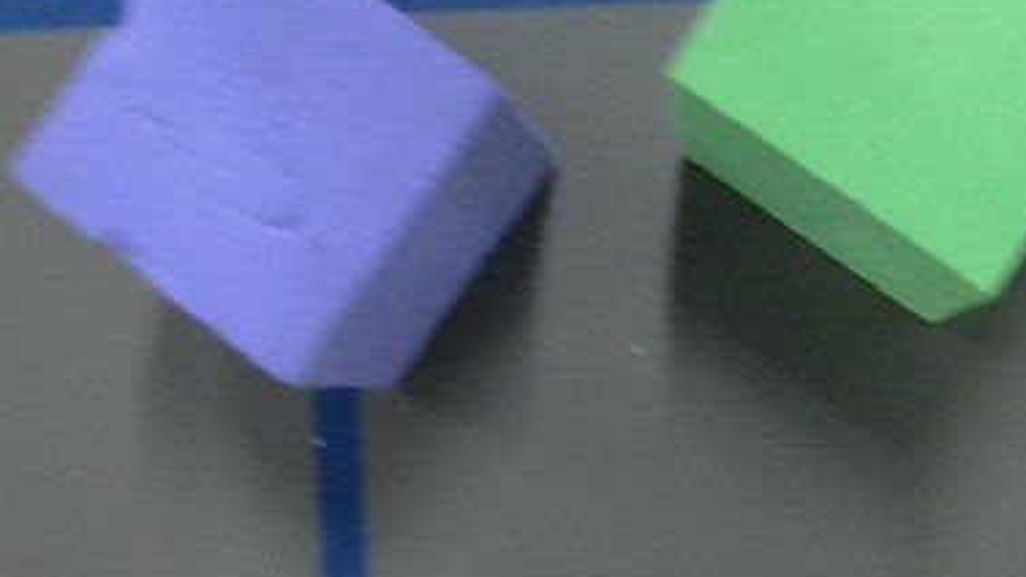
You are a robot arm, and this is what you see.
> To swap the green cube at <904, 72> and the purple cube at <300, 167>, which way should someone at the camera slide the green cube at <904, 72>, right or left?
Left
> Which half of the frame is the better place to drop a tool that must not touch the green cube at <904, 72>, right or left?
Left
